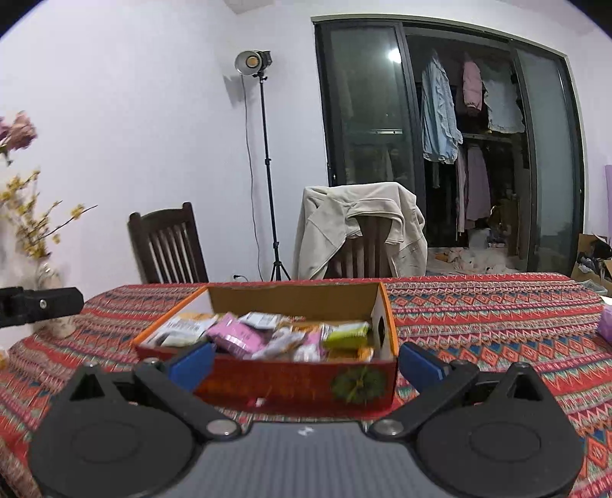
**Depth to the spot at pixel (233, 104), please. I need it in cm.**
160.7

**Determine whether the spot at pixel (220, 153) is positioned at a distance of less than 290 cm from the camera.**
Yes

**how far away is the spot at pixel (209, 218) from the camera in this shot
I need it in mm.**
1405

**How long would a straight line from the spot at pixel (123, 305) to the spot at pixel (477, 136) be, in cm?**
344.8

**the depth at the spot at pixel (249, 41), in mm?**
1499

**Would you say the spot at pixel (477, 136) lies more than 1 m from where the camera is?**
Yes

